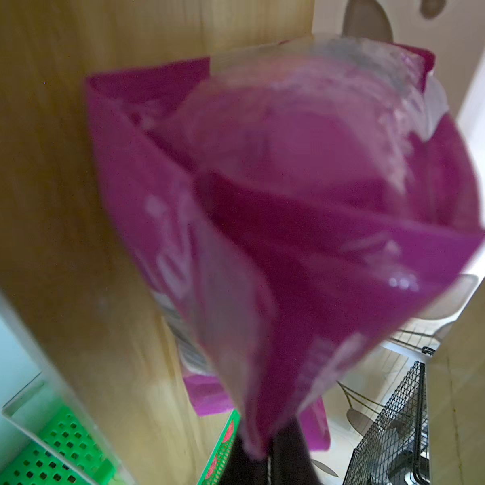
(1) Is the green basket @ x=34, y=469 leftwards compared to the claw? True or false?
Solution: true
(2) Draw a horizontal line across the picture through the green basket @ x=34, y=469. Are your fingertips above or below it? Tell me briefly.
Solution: The fingertips appear above the green basket @ x=34, y=469 in the picture.
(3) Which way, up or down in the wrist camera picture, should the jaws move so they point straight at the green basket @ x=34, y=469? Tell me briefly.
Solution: The answer is down.
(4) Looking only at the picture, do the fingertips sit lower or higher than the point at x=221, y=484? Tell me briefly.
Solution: The fingertips are higher in the picture.
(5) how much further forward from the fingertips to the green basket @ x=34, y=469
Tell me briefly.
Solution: Roughly 6.3 cm ahead of the tips.
